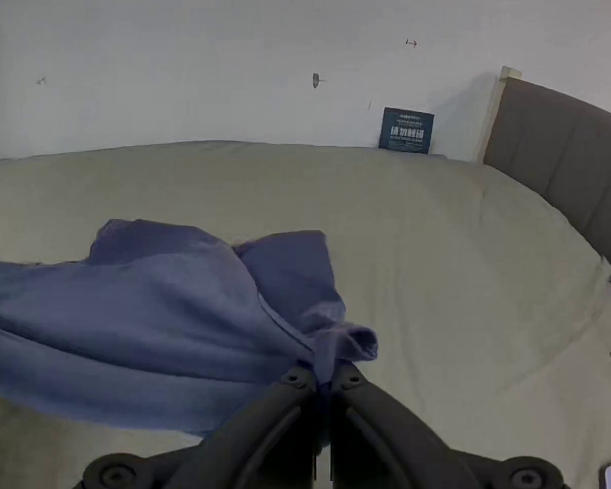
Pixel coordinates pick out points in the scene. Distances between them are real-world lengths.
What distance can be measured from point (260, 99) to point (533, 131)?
78.1cm

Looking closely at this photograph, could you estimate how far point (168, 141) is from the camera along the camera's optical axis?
829mm

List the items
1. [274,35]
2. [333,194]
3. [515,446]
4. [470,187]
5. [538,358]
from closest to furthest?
[515,446]
[538,358]
[333,194]
[470,187]
[274,35]

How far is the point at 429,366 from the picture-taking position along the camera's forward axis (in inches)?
10.21

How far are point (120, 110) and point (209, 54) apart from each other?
349 millimetres

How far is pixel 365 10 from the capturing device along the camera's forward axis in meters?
0.62

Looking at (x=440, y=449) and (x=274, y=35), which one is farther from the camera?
(x=274, y=35)

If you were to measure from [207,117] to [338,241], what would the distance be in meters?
0.64

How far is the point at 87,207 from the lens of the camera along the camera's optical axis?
18.25 inches

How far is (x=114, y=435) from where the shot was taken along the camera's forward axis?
0.602 ft

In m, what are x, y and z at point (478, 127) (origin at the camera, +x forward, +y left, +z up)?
(0.824, -0.595, 0.404)

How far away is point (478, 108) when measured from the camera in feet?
2.58

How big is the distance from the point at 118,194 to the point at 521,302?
728 mm

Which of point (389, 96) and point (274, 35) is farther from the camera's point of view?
point (389, 96)

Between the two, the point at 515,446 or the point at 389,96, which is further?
the point at 389,96

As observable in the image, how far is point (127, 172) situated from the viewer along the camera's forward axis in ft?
1.97

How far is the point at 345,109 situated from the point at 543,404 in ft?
2.78

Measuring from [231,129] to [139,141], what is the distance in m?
0.32

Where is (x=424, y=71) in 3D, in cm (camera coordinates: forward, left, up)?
(72.9, -35.7, 53.1)

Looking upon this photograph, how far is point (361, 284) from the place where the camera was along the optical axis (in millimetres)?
352

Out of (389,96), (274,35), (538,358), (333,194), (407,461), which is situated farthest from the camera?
(389,96)

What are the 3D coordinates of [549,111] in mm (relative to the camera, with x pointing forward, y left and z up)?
(504, -616, 339)

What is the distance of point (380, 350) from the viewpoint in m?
0.28
